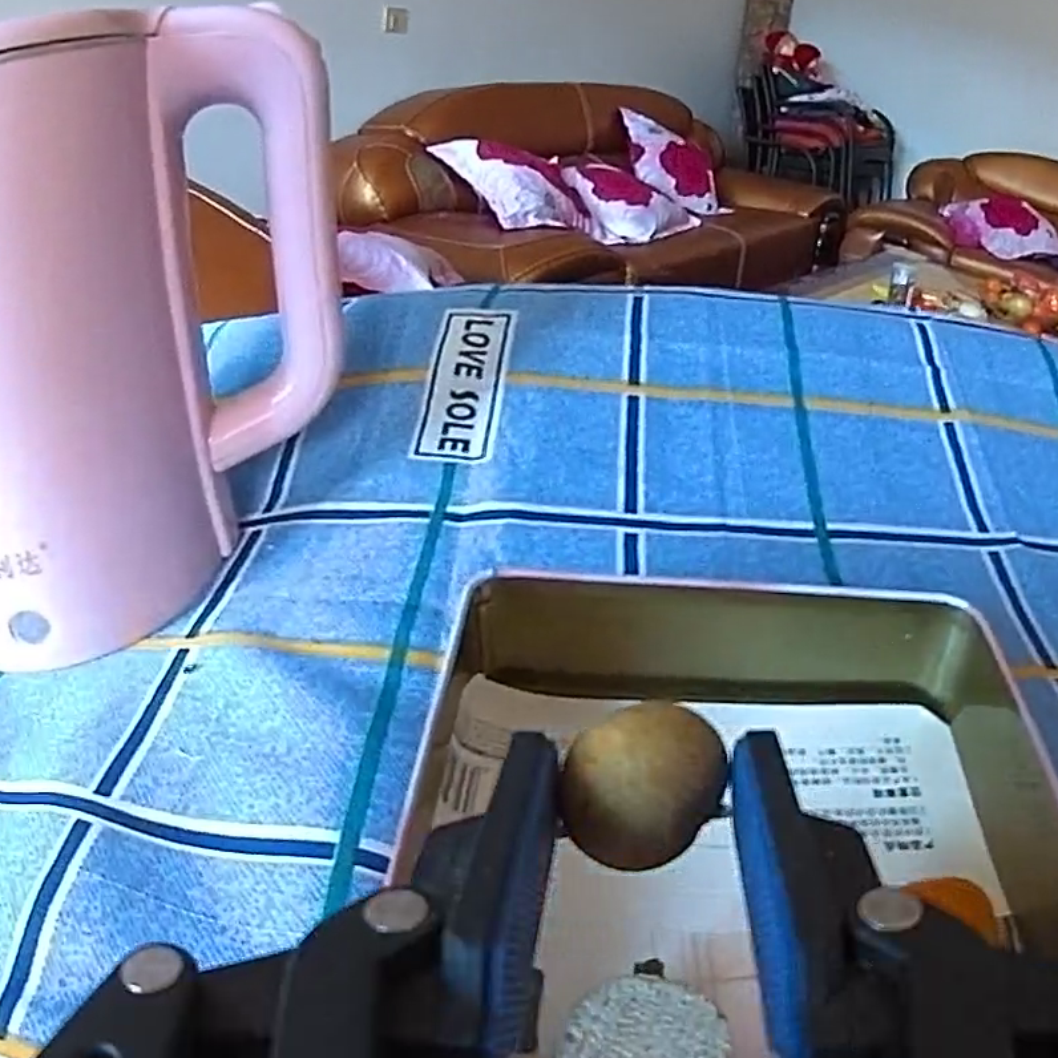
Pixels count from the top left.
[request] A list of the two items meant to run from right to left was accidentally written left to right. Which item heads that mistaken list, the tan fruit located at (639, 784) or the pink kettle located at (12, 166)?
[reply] The pink kettle.
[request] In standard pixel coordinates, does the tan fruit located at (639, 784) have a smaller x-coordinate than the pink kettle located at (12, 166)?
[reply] No.
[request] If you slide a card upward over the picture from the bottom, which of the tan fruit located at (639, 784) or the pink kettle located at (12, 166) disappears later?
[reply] The pink kettle.
